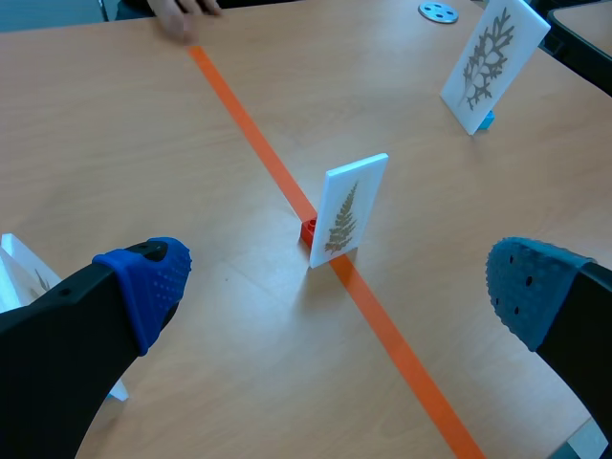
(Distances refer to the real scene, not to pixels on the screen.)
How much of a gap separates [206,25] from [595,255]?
0.570 metres

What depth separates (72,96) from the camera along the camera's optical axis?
0.418 metres

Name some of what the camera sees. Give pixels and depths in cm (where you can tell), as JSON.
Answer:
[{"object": "small red block", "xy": [308, 230]}, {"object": "fern card", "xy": [349, 212], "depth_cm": 30.3}]

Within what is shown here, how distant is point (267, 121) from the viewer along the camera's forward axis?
438 mm

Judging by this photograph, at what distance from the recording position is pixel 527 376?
12.32 inches

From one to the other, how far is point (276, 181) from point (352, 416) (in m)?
0.232

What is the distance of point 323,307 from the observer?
1.056ft

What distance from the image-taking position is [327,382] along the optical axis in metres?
0.288

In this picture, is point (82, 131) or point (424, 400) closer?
point (424, 400)

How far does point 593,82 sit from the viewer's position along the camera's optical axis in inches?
27.10

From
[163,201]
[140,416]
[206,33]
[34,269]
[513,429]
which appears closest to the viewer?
[34,269]

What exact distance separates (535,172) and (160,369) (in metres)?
0.462

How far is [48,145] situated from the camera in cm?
37.5

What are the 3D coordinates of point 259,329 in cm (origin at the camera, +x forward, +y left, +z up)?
(30.4, 4.0, -7.5)

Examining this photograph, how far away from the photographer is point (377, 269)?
0.350 m

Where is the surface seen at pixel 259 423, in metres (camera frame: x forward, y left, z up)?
(0.267, 0.035, -0.133)

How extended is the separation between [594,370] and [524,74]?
2.079ft

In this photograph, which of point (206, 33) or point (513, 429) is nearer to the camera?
point (513, 429)
